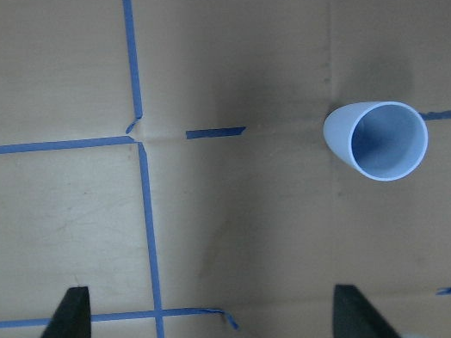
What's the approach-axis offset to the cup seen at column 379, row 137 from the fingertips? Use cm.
Around 30.9 cm forward.

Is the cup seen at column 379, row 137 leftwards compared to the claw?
No.

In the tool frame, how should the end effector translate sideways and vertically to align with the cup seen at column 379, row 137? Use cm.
You'd move 21.6 cm right and 3.6 cm up.

